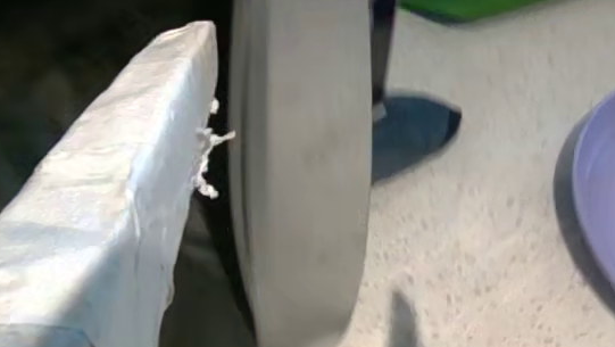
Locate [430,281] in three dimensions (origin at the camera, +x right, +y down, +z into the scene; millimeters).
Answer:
(63, 54, 378)

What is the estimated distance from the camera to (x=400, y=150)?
0.41 metres

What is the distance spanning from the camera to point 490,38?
0.49 metres

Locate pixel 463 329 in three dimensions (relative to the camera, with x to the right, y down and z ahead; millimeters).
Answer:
(76, 75, 362)

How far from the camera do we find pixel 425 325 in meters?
0.36

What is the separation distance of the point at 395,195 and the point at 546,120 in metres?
0.11

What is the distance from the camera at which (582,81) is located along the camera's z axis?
1.523 ft

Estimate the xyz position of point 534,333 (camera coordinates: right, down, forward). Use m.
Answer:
(0.112, 0.078, 0.361)

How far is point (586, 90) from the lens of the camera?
1.506ft

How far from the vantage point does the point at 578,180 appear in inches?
15.38

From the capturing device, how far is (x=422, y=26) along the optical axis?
49.7 centimetres

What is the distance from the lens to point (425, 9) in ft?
1.61

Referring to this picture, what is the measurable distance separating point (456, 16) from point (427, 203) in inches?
5.94

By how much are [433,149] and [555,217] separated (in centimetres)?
7.7

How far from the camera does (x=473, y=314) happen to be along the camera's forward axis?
36.7 centimetres
